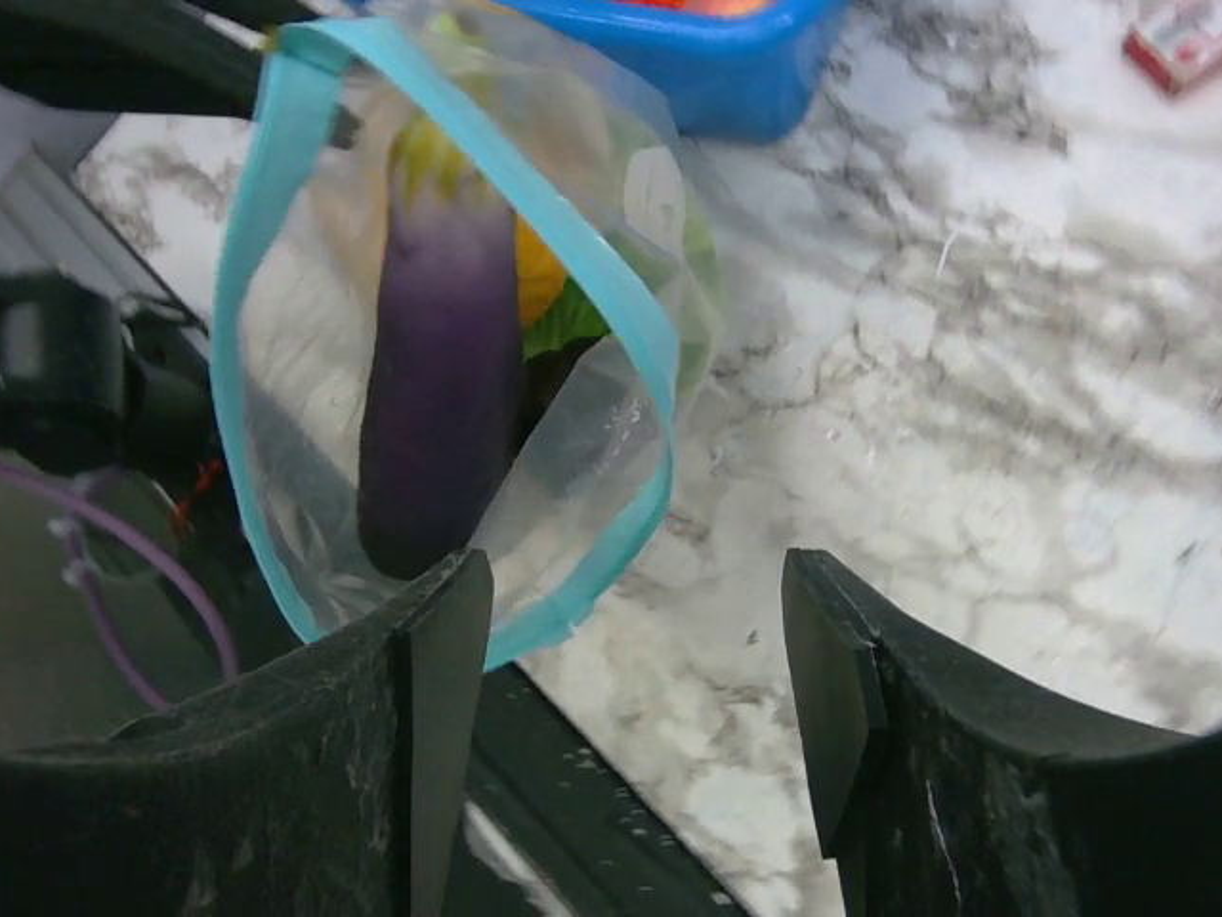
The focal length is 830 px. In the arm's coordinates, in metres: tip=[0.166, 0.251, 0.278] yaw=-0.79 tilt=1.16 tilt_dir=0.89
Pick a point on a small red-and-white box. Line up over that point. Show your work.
Small red-and-white box: pixel (1190, 39)
Where the gripper would land: (795, 644)
Offset right in the image ≈ 0.206 m
Offset up in the image ≈ 0.273 m
Image right, in the arm's axes = (cos(yaw), sin(yaw)) = (cos(-0.79), sin(-0.79)) = (0.704, -0.710)
Image up, in the arm's axes = (-sin(yaw), cos(yaw)) = (0.710, 0.704)
Move = offset right · image right + offset up · image up = 0.206 · (0.704, -0.710) + 0.273 · (0.710, 0.704) = (0.339, 0.046) m
New position = tip + move = (0.166, 0.251) + (0.339, 0.046) = (0.505, 0.297) m
Distance to move = √(0.339² + 0.046²) = 0.342 m
Lined up before the move (within 0.02 m)? 0.342 ≥ 0.02, so no
